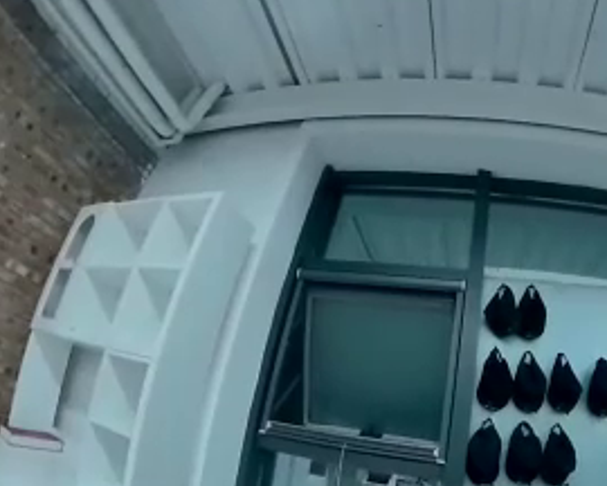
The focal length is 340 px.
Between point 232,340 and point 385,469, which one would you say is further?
point 232,340

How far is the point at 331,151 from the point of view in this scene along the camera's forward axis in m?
2.072

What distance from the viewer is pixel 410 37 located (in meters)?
1.612

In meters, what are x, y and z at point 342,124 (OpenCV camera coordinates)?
(0.189, -0.652, 1.933)

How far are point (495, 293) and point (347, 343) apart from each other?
31.39 inches

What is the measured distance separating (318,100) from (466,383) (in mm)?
1708

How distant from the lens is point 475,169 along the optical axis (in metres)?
1.751

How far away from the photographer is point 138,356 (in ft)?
3.832

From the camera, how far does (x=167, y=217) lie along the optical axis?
5.040 ft

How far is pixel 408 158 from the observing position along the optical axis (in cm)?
189.5

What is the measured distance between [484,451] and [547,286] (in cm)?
86.1

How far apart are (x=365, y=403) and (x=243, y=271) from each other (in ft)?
2.824

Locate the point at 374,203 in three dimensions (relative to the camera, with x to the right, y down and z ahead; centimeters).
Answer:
(42.1, -25.0, 212.7)

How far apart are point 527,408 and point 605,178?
1334 millimetres

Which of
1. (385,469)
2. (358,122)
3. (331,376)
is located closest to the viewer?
(385,469)

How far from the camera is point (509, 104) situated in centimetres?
151.8

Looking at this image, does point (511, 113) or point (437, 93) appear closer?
point (511, 113)

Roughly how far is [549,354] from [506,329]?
0.240m

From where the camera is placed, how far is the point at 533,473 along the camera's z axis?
904mm

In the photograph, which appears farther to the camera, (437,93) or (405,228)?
(405,228)

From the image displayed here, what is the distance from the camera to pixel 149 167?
2.448m

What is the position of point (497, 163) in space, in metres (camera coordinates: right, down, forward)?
(0.991, -0.480, 1.647)

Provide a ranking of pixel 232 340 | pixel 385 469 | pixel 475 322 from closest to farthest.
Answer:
pixel 385 469, pixel 475 322, pixel 232 340
